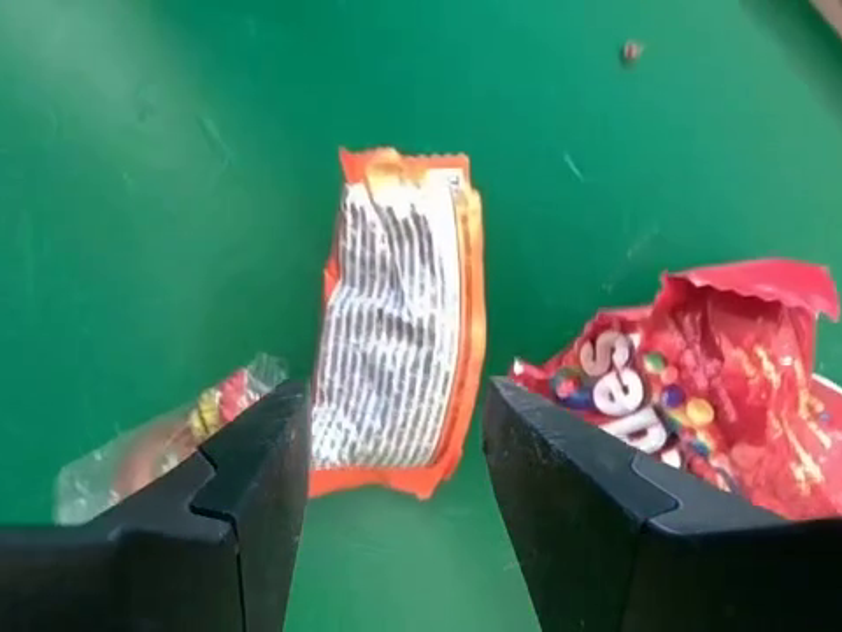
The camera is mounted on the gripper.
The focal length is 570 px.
Prompt: Pushing the orange-edged candy packet seen at (x=400, y=334) in a straight line until it touches the red candy packet seen at (x=711, y=395): which way does the orange-edged candy packet seen at (x=400, y=334) travel in the camera's view, right or left?
Response: right

Prompt: If the gripper were lined up over the orange-edged candy packet seen at (x=400, y=334) but meant to reach the red candy packet seen at (x=711, y=395), which way should it shift in the image, left or right?
Response: right

